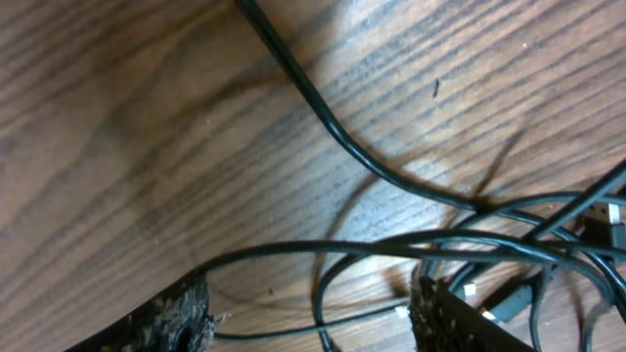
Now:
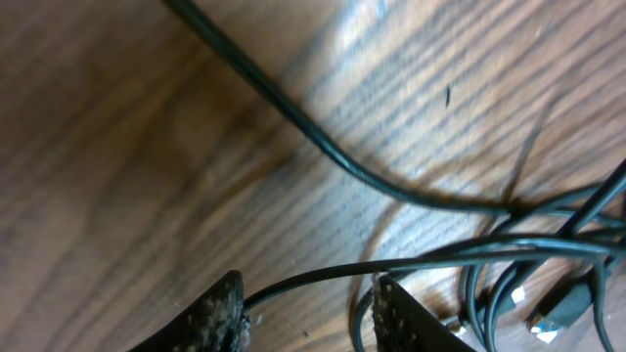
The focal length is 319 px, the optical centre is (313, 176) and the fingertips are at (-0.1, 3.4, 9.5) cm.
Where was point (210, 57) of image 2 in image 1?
[230, 9]
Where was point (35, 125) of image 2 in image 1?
[57, 44]
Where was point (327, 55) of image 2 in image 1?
[334, 29]
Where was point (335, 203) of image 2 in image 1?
[319, 170]
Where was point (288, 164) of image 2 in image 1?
[283, 124]
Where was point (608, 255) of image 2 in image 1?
[553, 262]
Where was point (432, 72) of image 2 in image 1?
[426, 64]
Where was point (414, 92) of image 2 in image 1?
[406, 79]
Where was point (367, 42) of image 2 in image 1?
[372, 24]
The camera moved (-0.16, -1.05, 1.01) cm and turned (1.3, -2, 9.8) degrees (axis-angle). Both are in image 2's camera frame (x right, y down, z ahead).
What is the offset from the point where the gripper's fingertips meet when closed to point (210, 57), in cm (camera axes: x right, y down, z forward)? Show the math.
Match in image 1: (230, 9)
Lens distortion: small
With the camera's turn undone = (230, 9) rotated by (-1.3, 2, -9.8) degrees = (217, 35)
Shift in y = 35 − 57 = -22 px
Pixels from centre = 35 − 176 = -141 px
Depth = (focal length × move down − pixels from centre × move ahead) ÷ shift = (319 × (-1.05) − (-141) × 1.01) ÷ (-22) = (-334.95 − (-142.41)) ÷ (-22) = -192.54 ÷ (-22) = 8.8 cm
Right of the camera = (x − centre x) × depth ÷ focal length = (210 − 313) × 8.8 ÷ 319 = -2.8 cm
Down from the camera = (y − centre y) × depth ÷ focal length = (57 − 176) × 8.8 ÷ 319 = -3.3 cm
Offset = (right, down, depth) − fingertips = (-2.8, -3.3, 8.8) − (-0.1, 3.4, 9.5) = (-2.7, -6.7, -0.7) cm
Would the fingertips close on that exact spot? no
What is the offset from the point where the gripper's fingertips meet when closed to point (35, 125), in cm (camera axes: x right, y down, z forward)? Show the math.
Match in image 1: (57, 44)
Lens distortion: small
With the camera's turn undone = (57, 44) rotated by (-1.3, 2, -9.8) degrees = (59, 99)
Shift in y = 99 − 125 = -26 px
Pixels from centre = 99 − 176 = -77 px
Depth = (focal length × move down − pixels from centre × move ahead) ÷ shift = (319 × (-1.05) − (-77) × 1.01) ÷ (-26) = (-334.95 − (-77.77)) ÷ (-26) = -257.18 ÷ (-26) = 9.9 cm
Right of the camera = (x − centre x) × depth ÷ focal length = (35 − 313) × 9.9 ÷ 319 = -8.6 cm
Down from the camera = (y − centre y) × depth ÷ focal length = (125 − 176) × 9.9 ÷ 319 = -1.6 cm
Offset = (right, down, depth) − fingertips = (-8.6, -1.6, 9.9) − (-0.1, 3.4, 9.5) = (-8.5, -5.0, 0.4) cm
Would the fingertips close on that exact spot? no
